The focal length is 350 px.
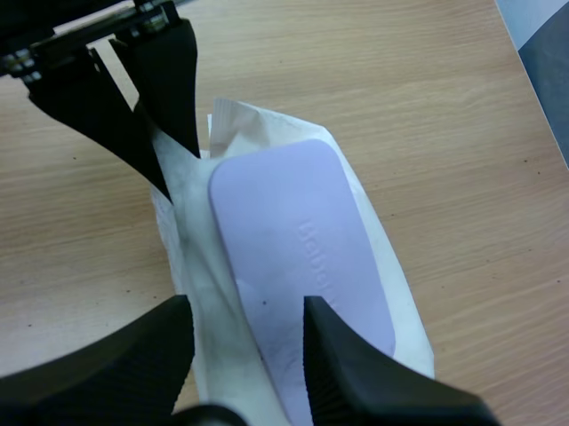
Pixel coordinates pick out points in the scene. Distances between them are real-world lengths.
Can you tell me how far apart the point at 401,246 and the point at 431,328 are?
62mm

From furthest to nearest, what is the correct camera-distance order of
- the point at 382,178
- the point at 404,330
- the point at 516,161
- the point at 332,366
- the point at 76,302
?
the point at 516,161 > the point at 382,178 > the point at 76,302 > the point at 404,330 > the point at 332,366

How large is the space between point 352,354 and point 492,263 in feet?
0.801

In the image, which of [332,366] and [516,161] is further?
[516,161]

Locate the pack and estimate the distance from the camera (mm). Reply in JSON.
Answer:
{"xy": [191, 257], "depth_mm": 133}

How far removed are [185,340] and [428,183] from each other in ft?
0.744

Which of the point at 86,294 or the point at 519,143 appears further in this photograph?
the point at 519,143

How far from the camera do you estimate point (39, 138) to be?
0.707ft

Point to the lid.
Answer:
(302, 263)

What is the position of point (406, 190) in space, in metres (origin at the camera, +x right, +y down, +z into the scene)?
(0.093, -0.020, 0.266)

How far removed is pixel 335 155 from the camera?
0.531ft

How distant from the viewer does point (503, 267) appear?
269 millimetres

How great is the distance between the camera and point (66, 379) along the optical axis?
0.199 ft

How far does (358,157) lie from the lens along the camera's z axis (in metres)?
0.264

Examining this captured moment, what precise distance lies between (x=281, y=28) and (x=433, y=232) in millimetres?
202

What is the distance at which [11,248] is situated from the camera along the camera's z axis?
19.8cm

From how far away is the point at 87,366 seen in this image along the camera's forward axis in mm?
67

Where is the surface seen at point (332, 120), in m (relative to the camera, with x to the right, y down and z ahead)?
(0.036, -0.075, 0.267)

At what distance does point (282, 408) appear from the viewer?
127mm
